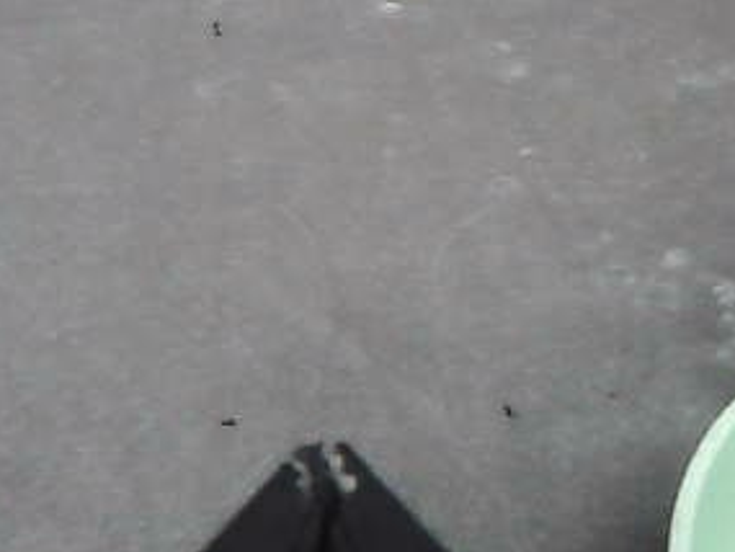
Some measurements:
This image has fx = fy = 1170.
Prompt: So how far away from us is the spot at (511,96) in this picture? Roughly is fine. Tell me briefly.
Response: Maybe 0.46m.

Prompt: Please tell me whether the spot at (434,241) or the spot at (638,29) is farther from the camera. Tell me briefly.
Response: The spot at (638,29), by depth.

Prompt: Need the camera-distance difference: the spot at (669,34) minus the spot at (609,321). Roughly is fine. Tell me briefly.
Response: 0.16m farther.

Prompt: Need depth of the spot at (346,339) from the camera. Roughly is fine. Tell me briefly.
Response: Close to 0.34m.

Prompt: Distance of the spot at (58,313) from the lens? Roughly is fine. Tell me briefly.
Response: Around 0.35m.

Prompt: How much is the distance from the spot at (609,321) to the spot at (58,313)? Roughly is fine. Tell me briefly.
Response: My estimate is 0.16m.

